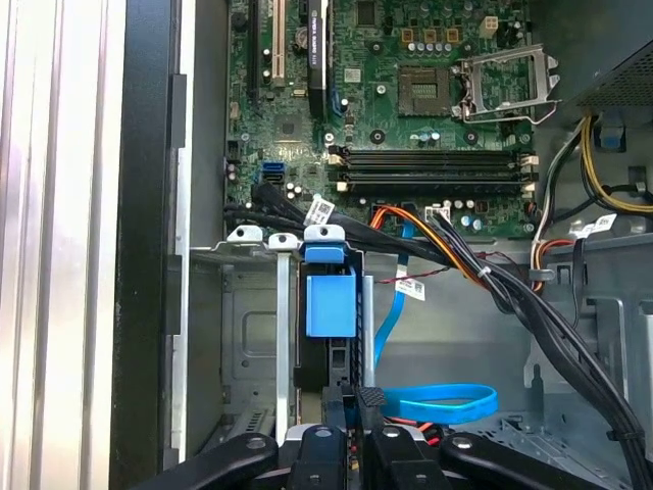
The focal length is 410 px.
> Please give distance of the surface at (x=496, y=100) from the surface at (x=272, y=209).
20.5 centimetres.
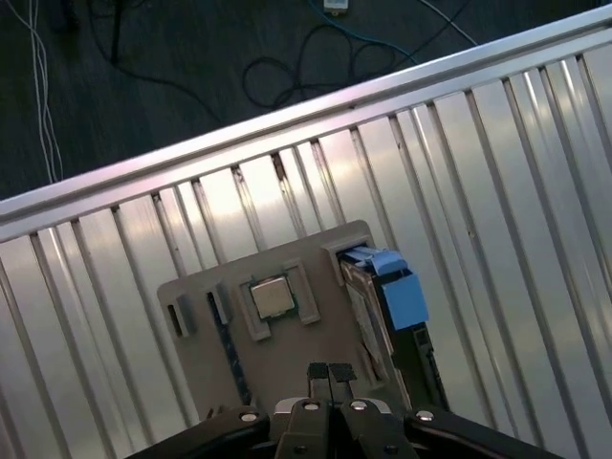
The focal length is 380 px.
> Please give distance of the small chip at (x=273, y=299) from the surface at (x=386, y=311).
15.3 centimetres.
